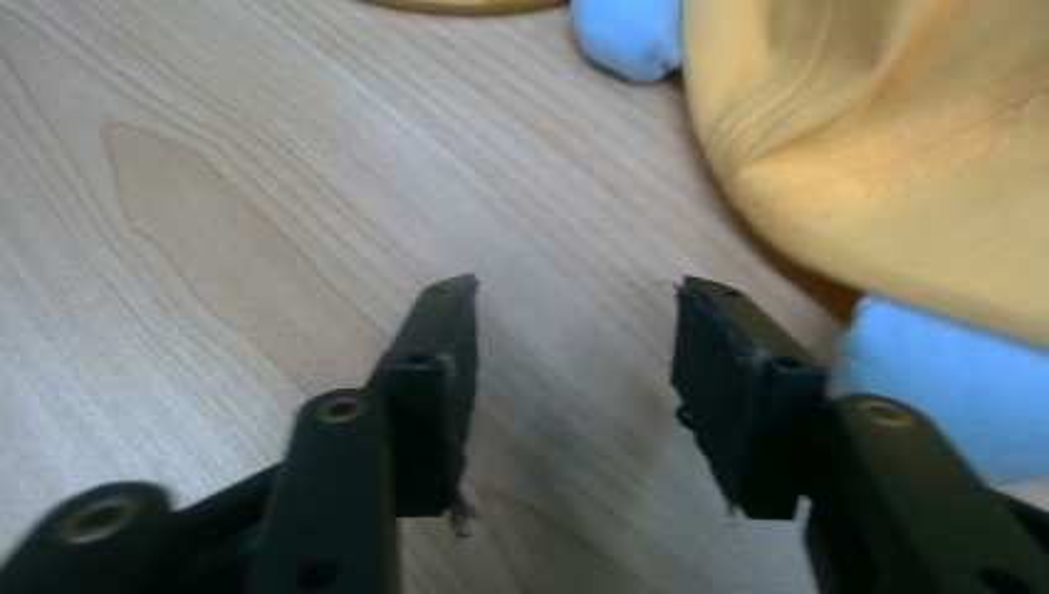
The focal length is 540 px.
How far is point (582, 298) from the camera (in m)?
0.125
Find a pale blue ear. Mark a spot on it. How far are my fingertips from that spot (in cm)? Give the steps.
Where the fingertips would meet: at (566, 327), depth ≈ 11.2 cm
Pale blue ear: at (627, 30), depth ≈ 14.7 cm
Forward = object depth - fingertip depth = 14.7 - 11.2 = 3.5 cm
Right of the fingertips ≈ 2.0 cm
Down from the fingertips ≈ -8.0 cm
Total distance = √(forward² + right² + down²) = √(3.5² + 2.0² + (-8.0)²) = 9.0 cm
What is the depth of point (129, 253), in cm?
12.0
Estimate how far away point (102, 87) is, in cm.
14.0
